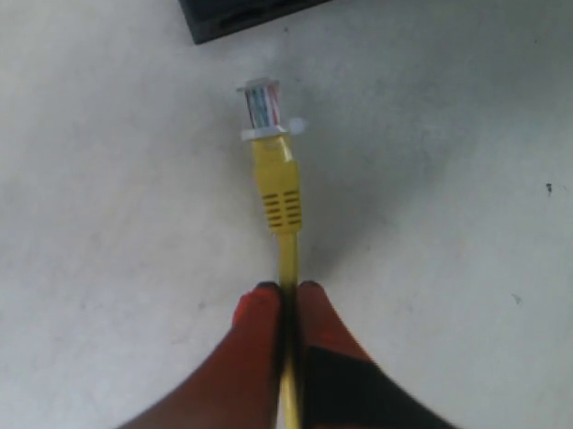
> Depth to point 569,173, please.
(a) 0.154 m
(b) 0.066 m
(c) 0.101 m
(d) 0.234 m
a
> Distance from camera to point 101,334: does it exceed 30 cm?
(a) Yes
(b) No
b
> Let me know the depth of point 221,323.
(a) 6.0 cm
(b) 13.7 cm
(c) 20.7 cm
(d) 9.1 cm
b
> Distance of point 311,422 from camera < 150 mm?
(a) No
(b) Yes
b
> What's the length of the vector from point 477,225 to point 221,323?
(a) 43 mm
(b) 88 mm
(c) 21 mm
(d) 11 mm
b
